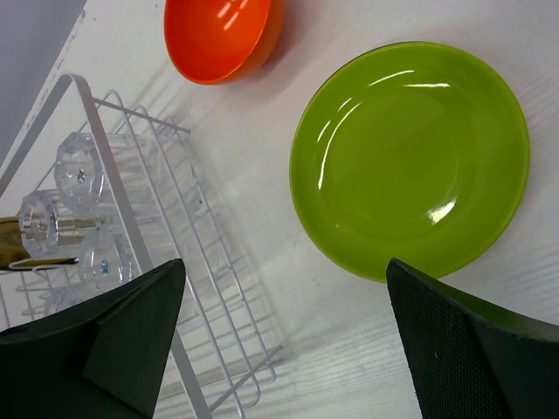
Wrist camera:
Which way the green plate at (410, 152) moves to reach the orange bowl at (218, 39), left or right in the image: left.
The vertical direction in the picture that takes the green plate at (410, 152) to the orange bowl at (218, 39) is up.
